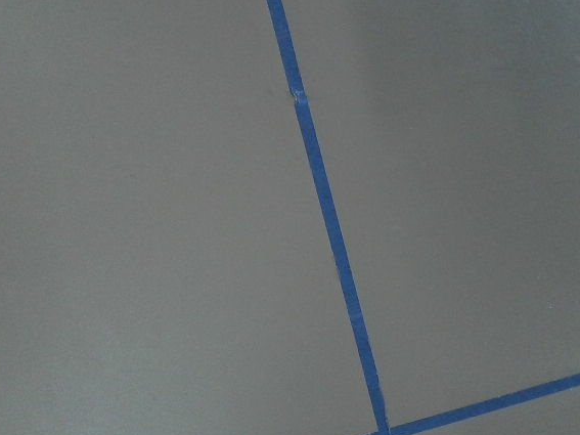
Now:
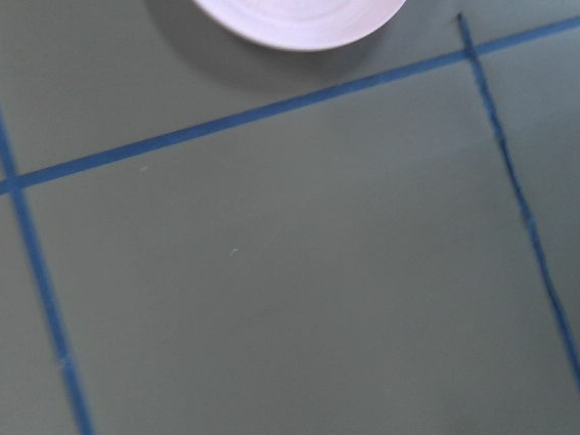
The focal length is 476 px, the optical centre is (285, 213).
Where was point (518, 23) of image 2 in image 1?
out of view
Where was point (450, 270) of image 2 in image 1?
out of view
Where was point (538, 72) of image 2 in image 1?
out of view
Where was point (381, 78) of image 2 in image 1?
out of view
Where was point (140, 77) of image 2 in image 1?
out of view
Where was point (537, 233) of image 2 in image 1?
out of view
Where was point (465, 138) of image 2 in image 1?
out of view
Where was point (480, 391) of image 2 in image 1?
out of view
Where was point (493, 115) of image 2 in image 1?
out of view
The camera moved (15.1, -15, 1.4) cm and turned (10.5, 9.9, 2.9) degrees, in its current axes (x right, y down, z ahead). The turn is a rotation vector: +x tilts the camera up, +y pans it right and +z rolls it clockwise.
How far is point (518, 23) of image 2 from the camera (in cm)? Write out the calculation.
In image 1: out of view, so can't triangulate
Estimated depth ≈ 45.3 cm
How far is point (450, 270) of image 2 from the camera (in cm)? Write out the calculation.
In image 1: out of view, so can't triangulate
Estimated depth ≈ 41.5 cm
